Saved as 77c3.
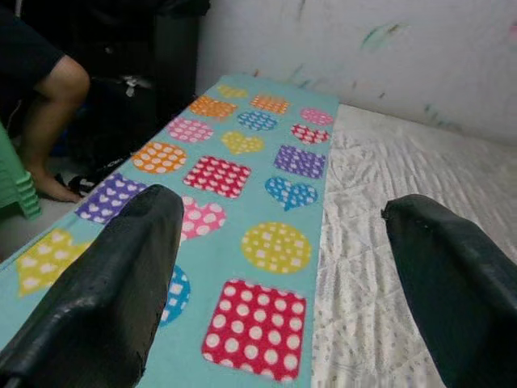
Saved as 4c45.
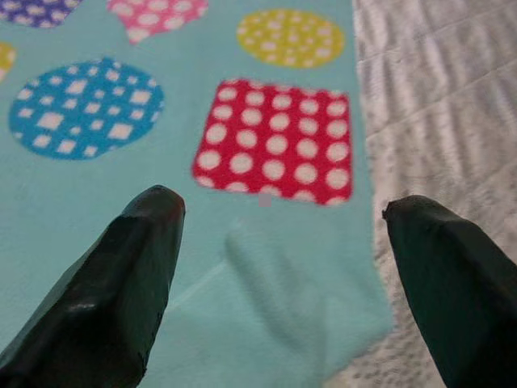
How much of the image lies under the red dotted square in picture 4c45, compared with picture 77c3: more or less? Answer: More.
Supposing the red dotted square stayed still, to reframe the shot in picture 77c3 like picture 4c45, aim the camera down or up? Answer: Down.
